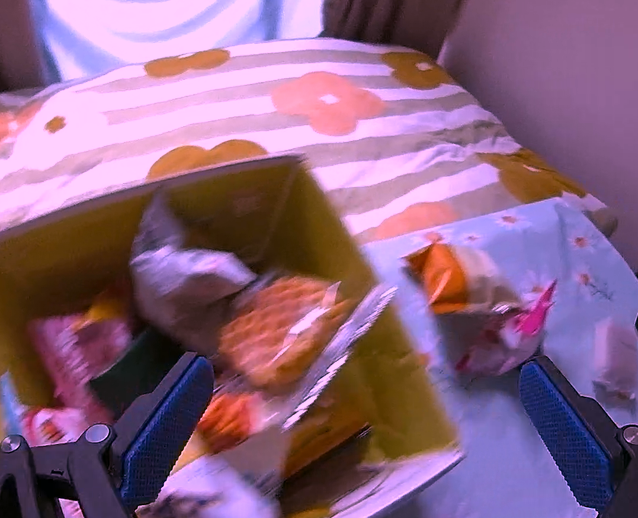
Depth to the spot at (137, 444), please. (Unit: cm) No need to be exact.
7 centimeters.
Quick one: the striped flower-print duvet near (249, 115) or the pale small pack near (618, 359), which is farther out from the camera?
The striped flower-print duvet.
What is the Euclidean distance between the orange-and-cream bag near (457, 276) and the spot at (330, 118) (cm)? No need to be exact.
65 centimeters.
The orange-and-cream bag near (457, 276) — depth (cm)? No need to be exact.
30 centimeters.
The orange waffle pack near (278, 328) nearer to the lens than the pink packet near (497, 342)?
Yes.
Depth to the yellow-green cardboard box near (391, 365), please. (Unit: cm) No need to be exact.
23 centimeters.
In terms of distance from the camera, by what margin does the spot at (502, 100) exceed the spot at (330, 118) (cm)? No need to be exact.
21 centimeters.
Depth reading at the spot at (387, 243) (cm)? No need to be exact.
42 centimeters.
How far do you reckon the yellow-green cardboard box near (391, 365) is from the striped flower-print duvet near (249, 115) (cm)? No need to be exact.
74 centimeters.
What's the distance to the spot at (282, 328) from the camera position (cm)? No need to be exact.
22 centimeters.
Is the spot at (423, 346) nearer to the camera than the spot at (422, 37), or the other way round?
The spot at (423, 346).
